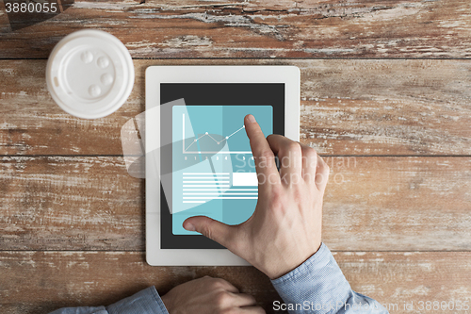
(1) What's the camera's distance to the white plastic cup lid, in cm? No need to be exact. Tell me briefly.
Solution: Roughly 39 cm.
(2) How far away from the viewer does the white tablet frame sit, in cm? No need to be exact. Tell me briefly.
Solution: 43 cm from the camera.
(3) I need to know if the tablet computer is closer than 20 cm to the camera.
Solution: no
(4) Under 18 cm from the camera, the shirt cuff at pixel x=315, y=282?
Solution: no
(5) Determine whether point x=86, y=206 is positioned at a distance of less than 90 cm from the camera.
Solution: yes
(6) From this vantage point, how far off is point x=361, y=188, in cm? No need to be exact. Tell me briefly.
Solution: 43 cm, roughly.
(7) Where along the depth axis is point x=299, y=87, counting from the camera, in cm? No need to be exact. Answer in a sentence.
Solution: It's roughly 43 cm from the lens.
(8) What distance is point x=42, y=94 from the camera at, in cm? No need to be exact. Answer in a sentence.
Solution: I'd say 43 cm.
